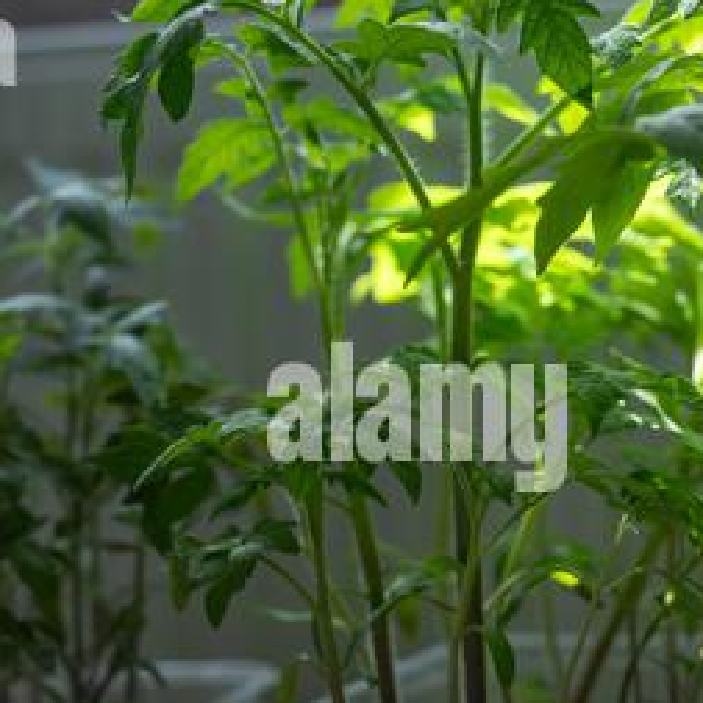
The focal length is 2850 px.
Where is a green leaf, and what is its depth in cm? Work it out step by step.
Pixel: (145, 70)
Edge pixels: (129, 195), (207, 4)
Apparent span = √((207 − 129)² + (195 − 4)²) = 206 px
True span ≈ 5.0 cm
Depth = focal length × true span / apparent span = 2850 × 5.0 / 206 = 69.2 cm
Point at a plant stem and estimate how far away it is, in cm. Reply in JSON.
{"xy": [462, 484], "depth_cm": 75.1}
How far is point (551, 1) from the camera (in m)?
0.692
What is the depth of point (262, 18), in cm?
73.2
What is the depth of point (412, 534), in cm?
99.4
